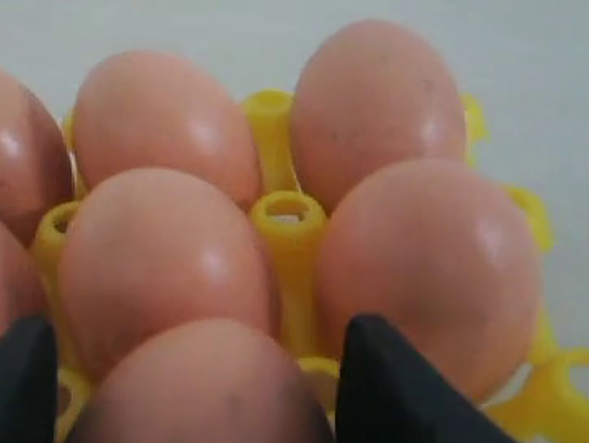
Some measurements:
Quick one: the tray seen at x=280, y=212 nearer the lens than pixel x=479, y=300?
no
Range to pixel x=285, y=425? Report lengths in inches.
4.1 inches
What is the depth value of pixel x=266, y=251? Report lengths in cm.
15.0 centimetres
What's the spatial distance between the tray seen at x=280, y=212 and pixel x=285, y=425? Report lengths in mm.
69 millimetres
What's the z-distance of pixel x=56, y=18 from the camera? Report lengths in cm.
33.7 centimetres
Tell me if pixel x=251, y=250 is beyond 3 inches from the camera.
yes
